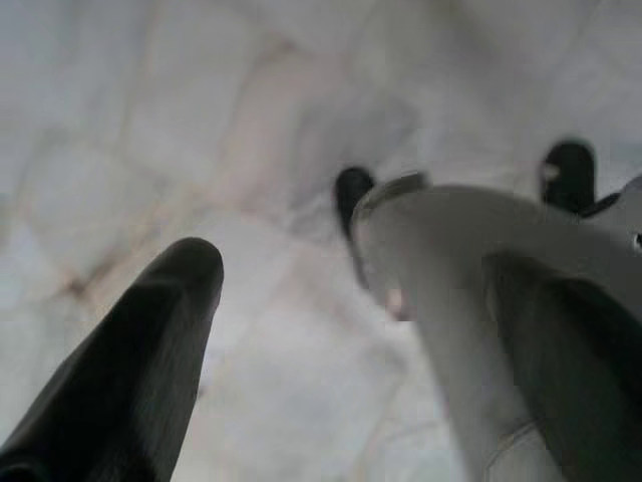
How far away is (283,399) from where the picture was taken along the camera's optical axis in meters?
0.63

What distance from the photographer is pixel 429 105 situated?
22.71 inches

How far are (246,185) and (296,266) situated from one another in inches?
5.44

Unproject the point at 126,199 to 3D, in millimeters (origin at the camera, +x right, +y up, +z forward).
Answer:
(-281, 57, 581)

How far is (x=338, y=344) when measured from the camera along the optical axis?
0.62 meters

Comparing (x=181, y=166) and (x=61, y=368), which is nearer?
(x=61, y=368)

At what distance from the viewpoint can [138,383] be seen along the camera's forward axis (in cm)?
5.8

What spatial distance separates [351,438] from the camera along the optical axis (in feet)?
2.12

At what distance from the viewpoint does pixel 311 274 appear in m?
0.61

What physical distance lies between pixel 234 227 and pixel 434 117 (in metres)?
0.33

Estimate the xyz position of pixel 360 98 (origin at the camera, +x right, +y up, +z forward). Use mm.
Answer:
(51, 197, 573)

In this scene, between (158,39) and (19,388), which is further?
(19,388)

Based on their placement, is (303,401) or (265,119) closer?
(265,119)

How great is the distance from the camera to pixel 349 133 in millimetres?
579

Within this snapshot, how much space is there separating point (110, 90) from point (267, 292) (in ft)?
1.17

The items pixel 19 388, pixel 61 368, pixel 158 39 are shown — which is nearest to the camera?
pixel 61 368

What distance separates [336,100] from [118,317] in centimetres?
54.9

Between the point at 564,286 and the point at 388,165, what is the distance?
0.53 metres

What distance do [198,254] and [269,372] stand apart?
1.863ft

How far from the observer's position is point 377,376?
635 mm

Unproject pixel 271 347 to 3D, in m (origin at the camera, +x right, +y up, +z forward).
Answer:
(-0.080, -0.164, 0.619)

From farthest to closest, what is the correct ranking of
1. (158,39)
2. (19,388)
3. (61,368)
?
(19,388)
(158,39)
(61,368)

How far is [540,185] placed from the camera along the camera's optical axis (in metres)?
0.60
